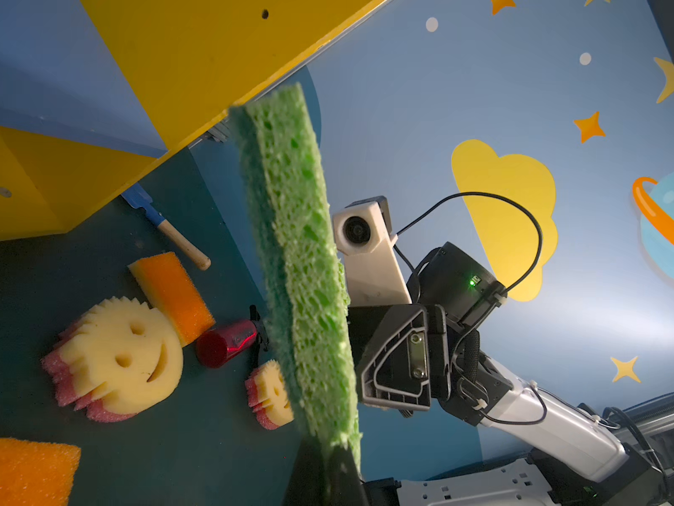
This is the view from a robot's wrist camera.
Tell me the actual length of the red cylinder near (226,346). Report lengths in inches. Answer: about 4.0 inches
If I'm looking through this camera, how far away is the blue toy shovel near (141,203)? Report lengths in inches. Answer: about 15.7 inches
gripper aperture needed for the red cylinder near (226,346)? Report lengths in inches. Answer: about 1.9 inches
